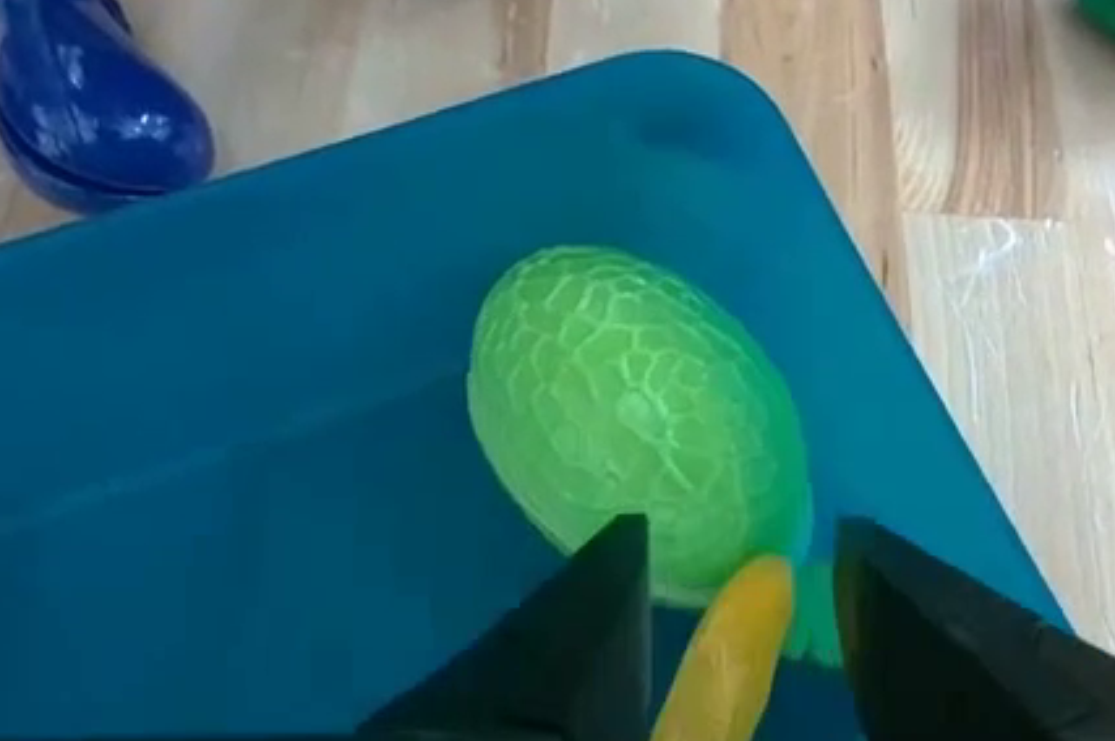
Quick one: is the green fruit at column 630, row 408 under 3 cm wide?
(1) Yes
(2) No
2

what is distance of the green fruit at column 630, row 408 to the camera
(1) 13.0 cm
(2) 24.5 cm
1

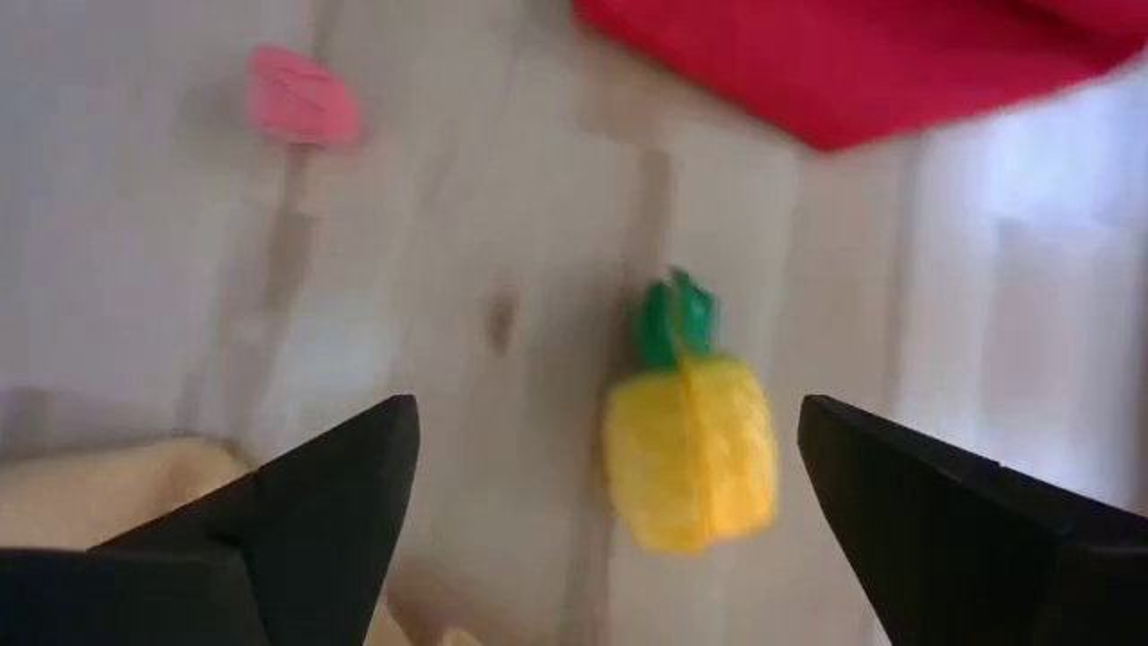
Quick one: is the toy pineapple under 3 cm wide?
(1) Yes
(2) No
2

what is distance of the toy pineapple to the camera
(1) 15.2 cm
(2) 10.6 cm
1

